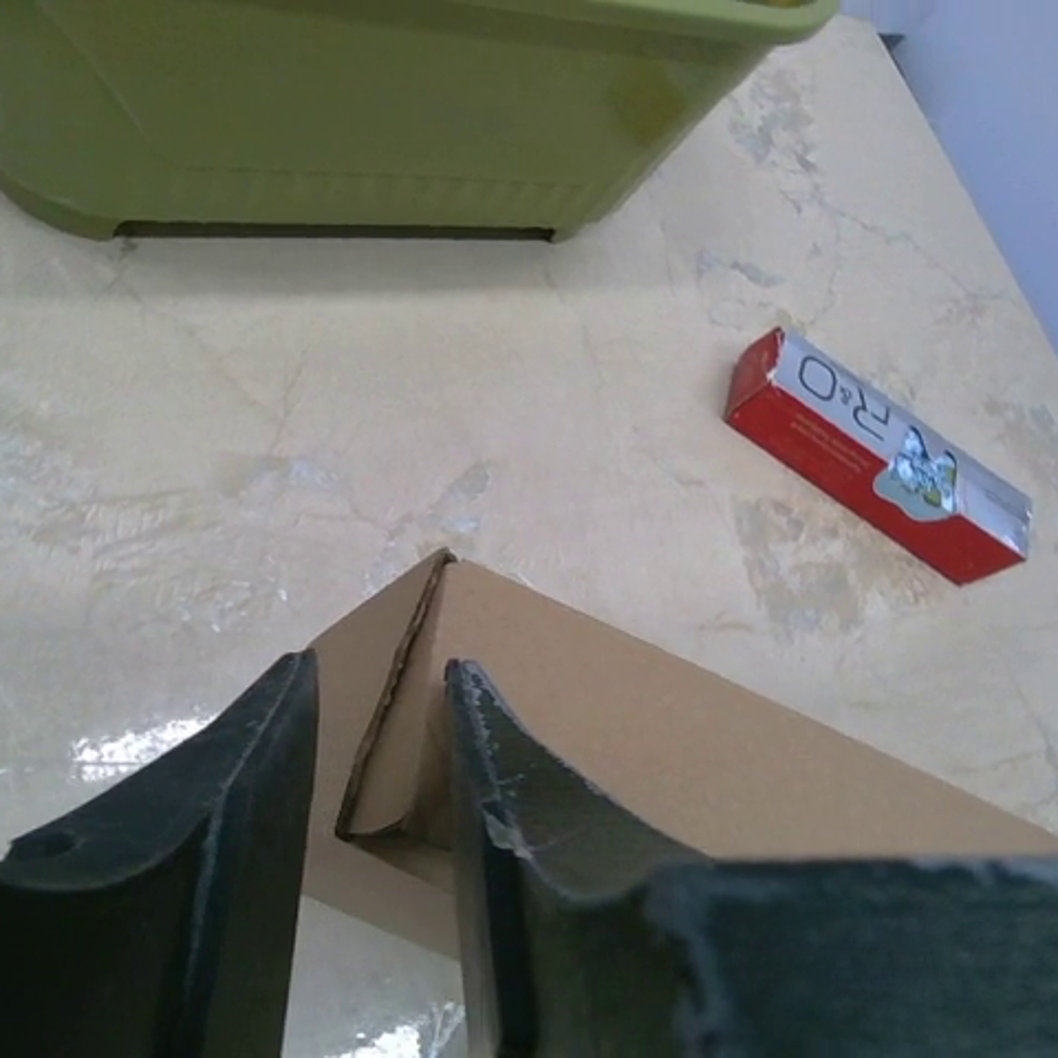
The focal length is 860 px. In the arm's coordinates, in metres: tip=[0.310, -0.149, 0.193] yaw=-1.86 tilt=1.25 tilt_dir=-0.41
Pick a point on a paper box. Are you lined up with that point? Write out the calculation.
Paper box: pixel (732, 772)
Where the gripper would land if it went straight down: (353, 695)
Error right in the image ≈ 0.076 m
Error up in the image ≈ -0.012 m
Image right, in the arm's axes = (cos(yaw), sin(yaw)) = (cos(-1.86), sin(-1.86)) = (-0.285, -0.958)
Image up, in the arm's axes = (-sin(yaw), cos(yaw)) = (0.958, -0.285)
Move = error right × image right + error up × image up = 0.076 × (-0.285, -0.958) + (-0.012) × (0.958, -0.285) = (-0.033, -0.069) m
Goal = tip + move = (0.310, -0.149) + (-0.033, -0.069) = (0.277, -0.218) m
Length of the move = √((-0.033)² + (-0.069)²) = 0.076 m
Lined up (within 0.02 m)? 0.076 ≥ 0.02, so no
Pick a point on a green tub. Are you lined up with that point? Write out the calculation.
Green tub: pixel (483, 115)
Where the gripper would land if it went straight down: (353, 695)
Error right in the image ≈ 0.069 m
Error up in the image ≈ 0.258 m
Image right, in the arm's axes = (cos(yaw), sin(yaw)) = (cos(-1.86), sin(-1.86)) = (-0.285, -0.958)
Image up, in the arm's axes = (-sin(yaw), cos(yaw)) = (0.958, -0.285)
Move = error right × image right + error up × image up = 0.069 × (-0.285, -0.958) + 0.258 × (0.958, -0.285) = (0.227, -0.140) m
Goal = tip + move = (0.310, -0.149) + (0.227, -0.140) = (0.537, -0.289) m
Length of the move = √(0.227² + (-0.140)²) = 0.267 m
Lined up (within 0.02 m)? 0.267 ≥ 0.02, so no
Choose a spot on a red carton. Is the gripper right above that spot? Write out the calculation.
Red carton: pixel (801, 406)
Where the gripper would land if it went straight down: (353, 695)
Error right in the image ≈ 0.282 m
Error up in the image ≈ 0.203 m
Image right, in the arm's axes = (cos(yaw), sin(yaw)) = (cos(-1.86), sin(-1.86)) = (-0.285, -0.958)
Image up, in the arm's axes = (-sin(yaw), cos(yaw)) = (0.958, -0.285)
Move = error right × image right + error up × image up = 0.282 × (-0.285, -0.958) + 0.203 × (0.958, -0.285) = (0.114, -0.328) m
Goal = tip + move = (0.310, -0.149) + (0.114, -0.328) = (0.424, -0.477) m
Length of the move = √(0.114² + (-0.328)²) = 0.347 m
Lined up (within 0.02 m)? 0.347 ≥ 0.02, so no
